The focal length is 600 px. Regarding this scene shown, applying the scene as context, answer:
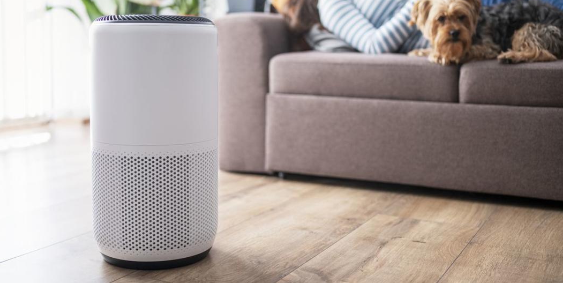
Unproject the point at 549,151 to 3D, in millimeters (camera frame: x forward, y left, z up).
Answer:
(1984, -892, -33)

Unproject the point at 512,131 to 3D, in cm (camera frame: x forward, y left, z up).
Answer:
(203, -78, 4)

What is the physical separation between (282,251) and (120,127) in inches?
20.8

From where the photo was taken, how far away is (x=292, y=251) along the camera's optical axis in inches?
61.7

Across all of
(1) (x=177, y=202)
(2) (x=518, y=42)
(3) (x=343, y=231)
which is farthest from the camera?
(2) (x=518, y=42)

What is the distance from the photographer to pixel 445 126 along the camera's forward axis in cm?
212

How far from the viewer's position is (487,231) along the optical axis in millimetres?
1765

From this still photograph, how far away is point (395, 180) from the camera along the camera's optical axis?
2231mm

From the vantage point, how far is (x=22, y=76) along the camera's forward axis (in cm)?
350

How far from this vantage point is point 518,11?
7.54ft

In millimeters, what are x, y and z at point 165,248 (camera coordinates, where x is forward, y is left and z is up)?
(1400, 269, -250)

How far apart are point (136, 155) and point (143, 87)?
6.1 inches

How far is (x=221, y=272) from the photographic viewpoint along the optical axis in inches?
55.4

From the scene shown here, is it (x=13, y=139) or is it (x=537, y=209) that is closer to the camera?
(x=537, y=209)

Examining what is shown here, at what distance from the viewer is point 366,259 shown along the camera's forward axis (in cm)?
151

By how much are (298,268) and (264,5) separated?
2.44 metres

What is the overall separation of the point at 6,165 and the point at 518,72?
6.88ft

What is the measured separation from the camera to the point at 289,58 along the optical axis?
2380mm

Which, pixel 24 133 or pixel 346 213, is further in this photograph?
pixel 24 133

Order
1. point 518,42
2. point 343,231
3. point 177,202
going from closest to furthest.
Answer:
point 177,202
point 343,231
point 518,42

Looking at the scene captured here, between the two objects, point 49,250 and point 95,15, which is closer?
point 49,250

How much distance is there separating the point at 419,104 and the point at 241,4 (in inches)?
65.4

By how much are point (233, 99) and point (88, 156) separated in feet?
2.65
